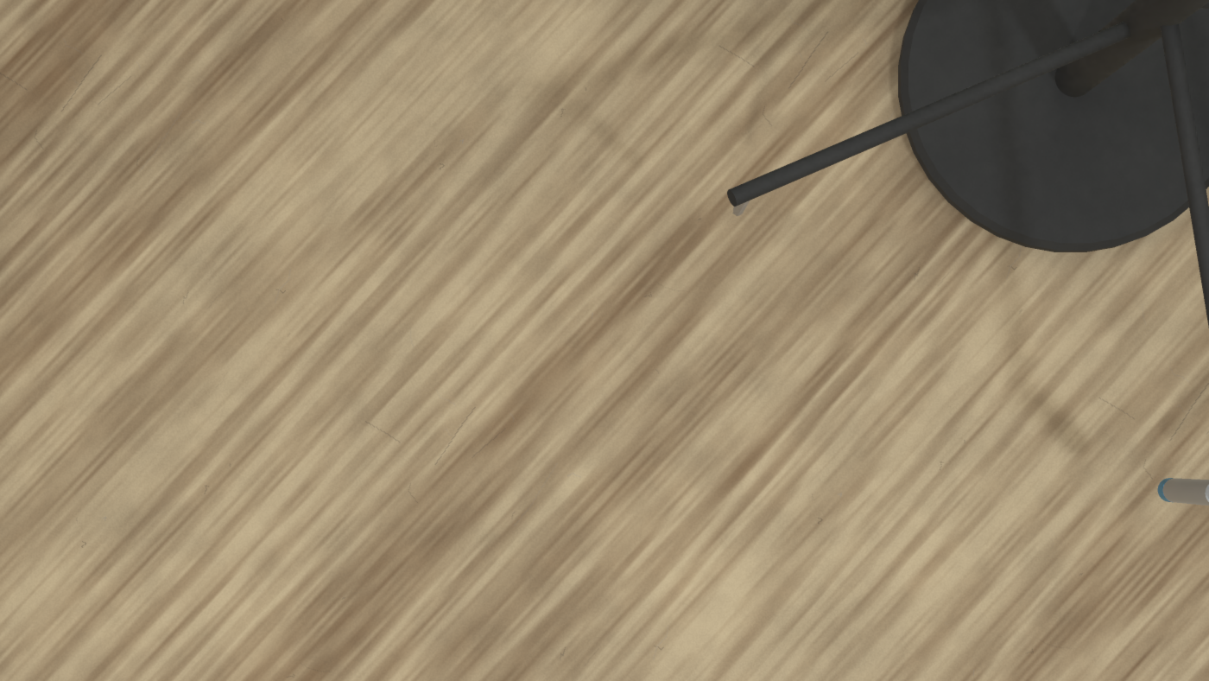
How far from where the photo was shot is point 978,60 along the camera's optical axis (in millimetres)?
884

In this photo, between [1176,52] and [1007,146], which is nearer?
[1176,52]

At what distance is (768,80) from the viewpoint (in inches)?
35.33

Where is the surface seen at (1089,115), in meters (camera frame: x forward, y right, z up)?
(0.882, 0.212, 0.099)

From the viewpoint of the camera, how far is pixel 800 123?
35.29 inches

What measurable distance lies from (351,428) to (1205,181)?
0.390 metres

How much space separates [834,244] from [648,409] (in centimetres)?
11.0

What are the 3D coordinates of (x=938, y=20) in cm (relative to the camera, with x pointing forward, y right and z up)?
(88.5, 14.7, 14.1)

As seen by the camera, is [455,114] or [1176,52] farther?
[455,114]

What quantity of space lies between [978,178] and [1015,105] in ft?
0.118

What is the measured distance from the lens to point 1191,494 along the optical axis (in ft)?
2.497

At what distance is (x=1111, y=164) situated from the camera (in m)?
0.881

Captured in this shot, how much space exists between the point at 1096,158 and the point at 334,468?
1.184ft

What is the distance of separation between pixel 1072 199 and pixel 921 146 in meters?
0.069

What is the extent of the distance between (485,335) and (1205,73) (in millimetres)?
336

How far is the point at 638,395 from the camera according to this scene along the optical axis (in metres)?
0.890

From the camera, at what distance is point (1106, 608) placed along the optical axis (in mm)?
884

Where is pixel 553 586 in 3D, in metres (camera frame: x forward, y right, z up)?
(0.885, -0.023, -0.108)

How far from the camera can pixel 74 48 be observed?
2.948 ft

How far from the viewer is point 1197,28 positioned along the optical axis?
884mm

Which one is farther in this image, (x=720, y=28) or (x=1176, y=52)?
(x=720, y=28)
